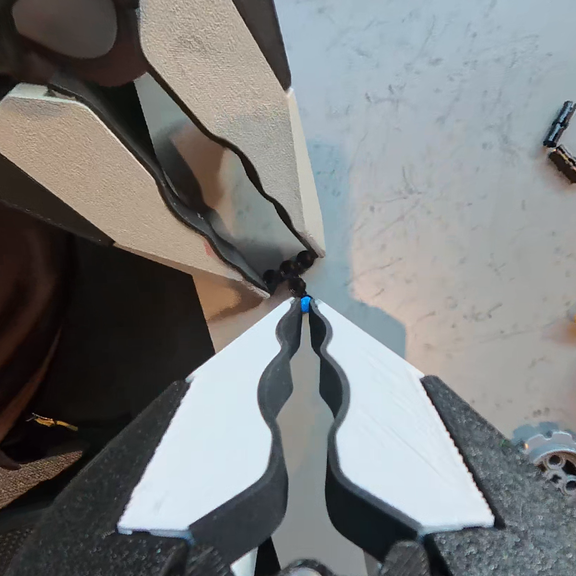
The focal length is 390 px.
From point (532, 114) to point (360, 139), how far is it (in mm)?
68

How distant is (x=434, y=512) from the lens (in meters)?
0.06

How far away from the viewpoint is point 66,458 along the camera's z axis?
0.46 metres

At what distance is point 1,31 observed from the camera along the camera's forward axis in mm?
98

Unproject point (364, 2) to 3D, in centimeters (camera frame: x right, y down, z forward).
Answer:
(3.1, -10.9, 16.8)

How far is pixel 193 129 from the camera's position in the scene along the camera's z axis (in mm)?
176

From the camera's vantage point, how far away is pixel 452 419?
7.9cm

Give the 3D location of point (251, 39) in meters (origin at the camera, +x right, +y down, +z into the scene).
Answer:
(-0.009, -0.062, 0.110)

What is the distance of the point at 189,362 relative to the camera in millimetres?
278

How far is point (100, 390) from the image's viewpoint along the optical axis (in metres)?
0.28

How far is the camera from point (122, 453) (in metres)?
0.07

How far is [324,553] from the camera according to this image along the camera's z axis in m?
0.17

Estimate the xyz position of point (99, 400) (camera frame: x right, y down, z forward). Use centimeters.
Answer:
(-14.1, 8.7, 28.8)

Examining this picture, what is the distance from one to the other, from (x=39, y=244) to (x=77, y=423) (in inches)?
5.61
